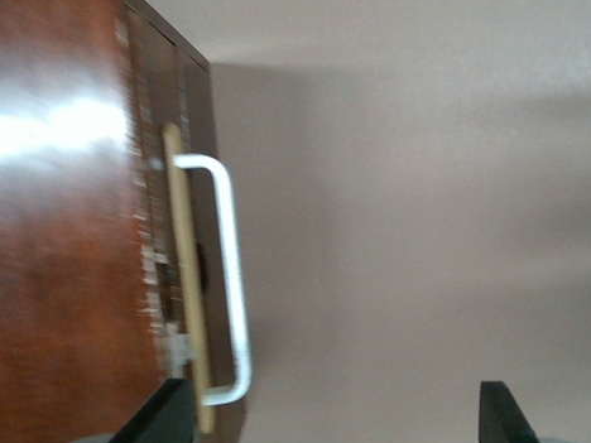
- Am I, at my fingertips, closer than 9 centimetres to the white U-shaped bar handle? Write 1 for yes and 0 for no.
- 0
